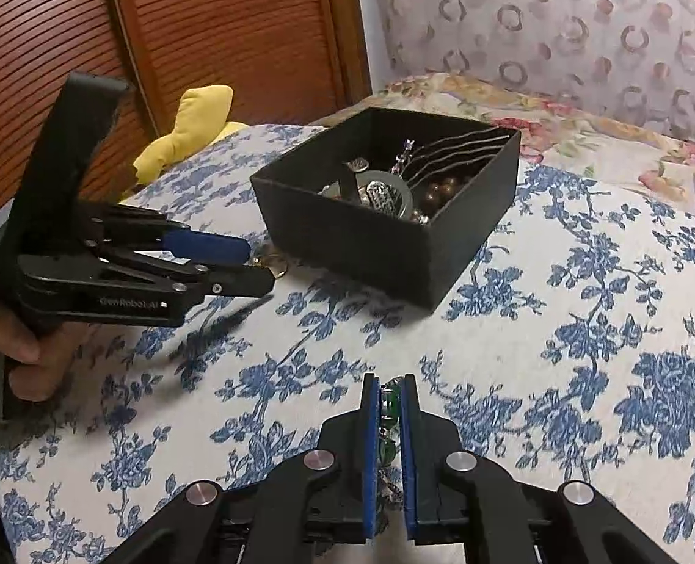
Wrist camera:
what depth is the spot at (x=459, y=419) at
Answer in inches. The range from the camera to the spot at (x=459, y=419) is 5.9 inches.
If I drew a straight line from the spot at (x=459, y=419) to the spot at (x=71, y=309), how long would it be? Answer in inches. As the crow flies, the spot at (x=459, y=419) to the spot at (x=71, y=309) is 6.8 inches.
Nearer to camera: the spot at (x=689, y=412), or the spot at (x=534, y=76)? Of the spot at (x=689, y=412) and the spot at (x=534, y=76), the shallower in depth is the spot at (x=689, y=412).
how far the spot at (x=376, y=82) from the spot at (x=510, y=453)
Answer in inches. The real-world distance between the spot at (x=376, y=82) and the spot at (x=510, y=453) is approximately 95.5 inches.
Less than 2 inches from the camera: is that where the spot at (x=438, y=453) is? nope
